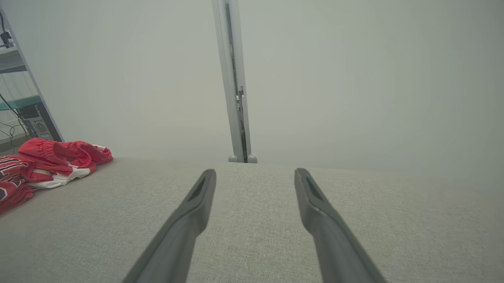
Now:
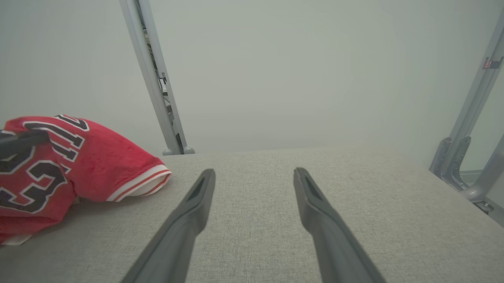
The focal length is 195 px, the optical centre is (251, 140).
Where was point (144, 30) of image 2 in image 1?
[231, 46]
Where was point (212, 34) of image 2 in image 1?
[293, 51]
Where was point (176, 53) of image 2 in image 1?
[256, 68]
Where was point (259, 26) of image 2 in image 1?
[342, 44]
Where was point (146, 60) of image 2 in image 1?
[228, 73]
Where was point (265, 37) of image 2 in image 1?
[347, 55]
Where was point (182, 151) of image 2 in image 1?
[245, 159]
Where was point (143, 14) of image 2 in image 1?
[233, 32]
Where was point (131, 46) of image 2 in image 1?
[218, 61]
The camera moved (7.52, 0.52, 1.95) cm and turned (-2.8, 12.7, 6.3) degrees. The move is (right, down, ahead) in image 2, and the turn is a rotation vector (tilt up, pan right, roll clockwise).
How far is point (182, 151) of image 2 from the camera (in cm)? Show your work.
Same point in image 1: (245, 159)
Lens distortion: small
With the camera's turn undone = (245, 159) rotated by (2.8, -12.7, -6.3) degrees = (203, 153)
Parallax in x = 203 - 182 = 21 px
Pixels from centre = 203 - 251 = -48 px
Depth = (focal length × move right - pixels from centre × move ahead) / parallax = (195 × 7.52 - (-48) × 1.95) / 21 = (1466.4 - (-93.6)) / 21 = 1560 / 21 = 74.3 cm
